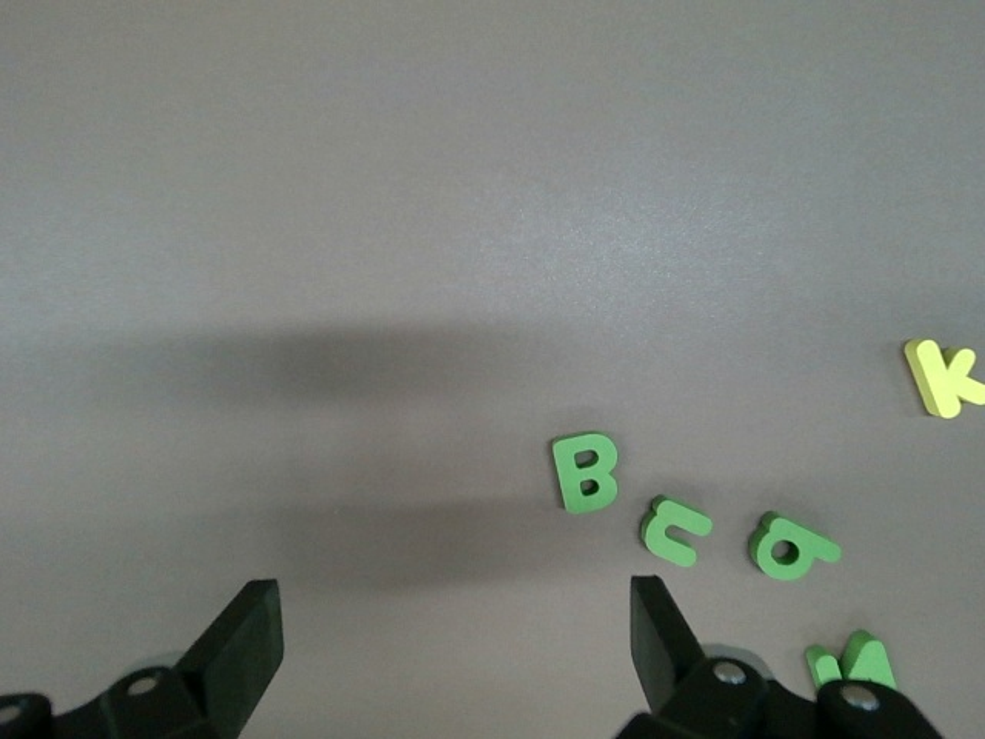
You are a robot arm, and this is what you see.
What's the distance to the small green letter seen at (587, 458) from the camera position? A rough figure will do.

24 centimeters from the camera.

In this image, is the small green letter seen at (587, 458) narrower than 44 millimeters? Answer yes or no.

Yes.

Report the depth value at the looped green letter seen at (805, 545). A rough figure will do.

The camera is 24 centimeters from the looped green letter seen at (805, 545).

